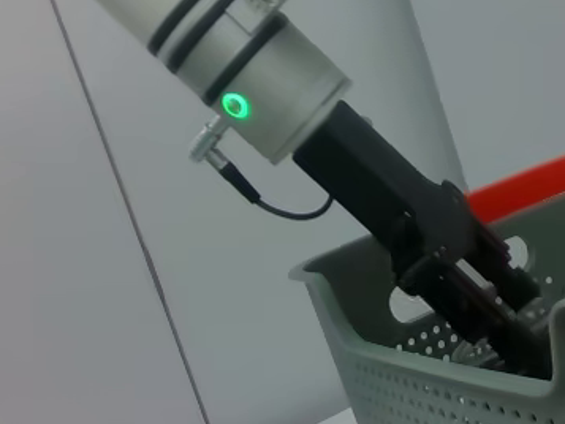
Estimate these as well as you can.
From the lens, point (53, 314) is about 85.1 centimetres away.
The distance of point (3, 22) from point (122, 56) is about 10.1 centimetres.
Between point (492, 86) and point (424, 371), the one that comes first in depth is point (424, 371).
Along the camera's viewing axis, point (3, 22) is 83.8 centimetres out.
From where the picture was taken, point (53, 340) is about 85.1 centimetres away.
